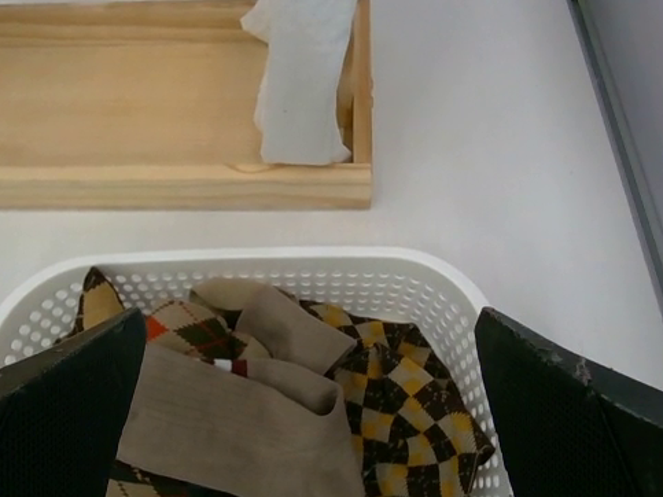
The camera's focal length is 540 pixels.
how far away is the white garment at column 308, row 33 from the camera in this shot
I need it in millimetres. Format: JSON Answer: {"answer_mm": 302}
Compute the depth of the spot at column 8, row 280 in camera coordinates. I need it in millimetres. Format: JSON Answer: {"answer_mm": 479}
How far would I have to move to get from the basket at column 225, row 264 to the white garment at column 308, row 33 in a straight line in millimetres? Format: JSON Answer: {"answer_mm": 171}
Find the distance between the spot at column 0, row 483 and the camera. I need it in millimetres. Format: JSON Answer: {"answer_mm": 82}
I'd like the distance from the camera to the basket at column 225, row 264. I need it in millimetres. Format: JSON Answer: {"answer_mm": 389}
